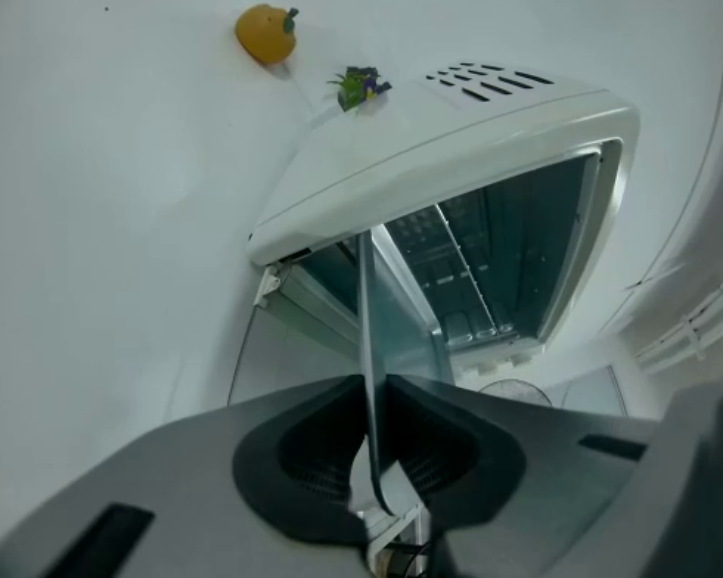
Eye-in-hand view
[request] Estimate the camera's range to the point at (419, 410). Give it in inches. No need to be exact. Write numbers in words.
[reply] three inches
[request] Distance from camera to the point at (534, 157): does it exceed 6 inches? Write 1 for yes and 0 for no.
[reply] 0
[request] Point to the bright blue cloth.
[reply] not visible
